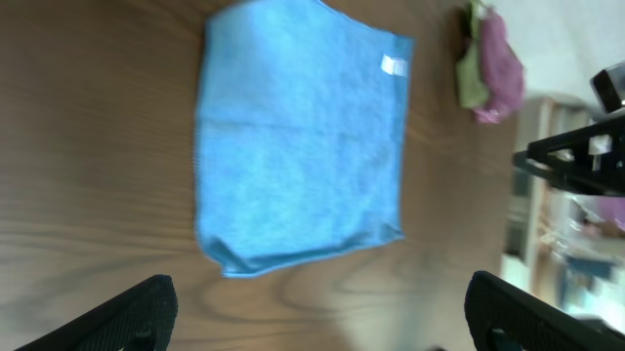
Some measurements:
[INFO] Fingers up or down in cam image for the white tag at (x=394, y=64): Up.
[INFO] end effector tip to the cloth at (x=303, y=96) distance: 28.4 cm.
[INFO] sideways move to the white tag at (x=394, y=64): Right: 11.7 cm.
